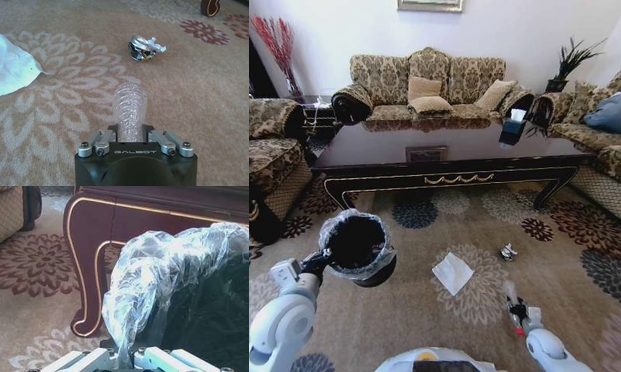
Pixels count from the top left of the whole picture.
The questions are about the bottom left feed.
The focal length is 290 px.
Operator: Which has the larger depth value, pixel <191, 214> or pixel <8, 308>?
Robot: That's pixel <8, 308>.
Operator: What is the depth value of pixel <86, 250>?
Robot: Estimated at 70.4 cm.
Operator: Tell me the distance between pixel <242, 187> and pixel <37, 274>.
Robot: Looks like 79.7 cm.
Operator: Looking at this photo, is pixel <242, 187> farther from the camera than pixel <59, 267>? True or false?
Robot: False.
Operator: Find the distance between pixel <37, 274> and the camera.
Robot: The depth is 110.7 cm.
